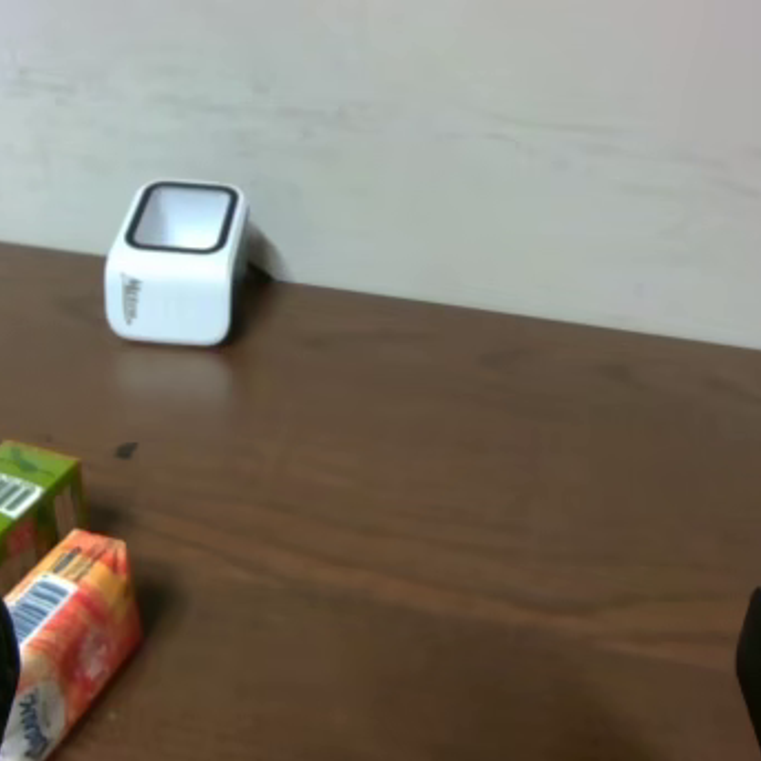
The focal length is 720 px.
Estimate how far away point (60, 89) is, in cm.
58.2
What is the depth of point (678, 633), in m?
0.315
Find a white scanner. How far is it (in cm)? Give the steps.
Location: (175, 266)
Opposite edges: (109, 256), (241, 268)
Size in the image = sqrt((241 - 109)^2 + (268 - 256)^2) = 133 px
Real size: about 9.1 cm
Depth = focal length * real size / size in the image = 720 * 9.1 / 133 = 49.3 cm
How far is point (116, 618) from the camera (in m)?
0.259
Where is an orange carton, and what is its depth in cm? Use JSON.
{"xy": [71, 605], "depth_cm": 23.9}
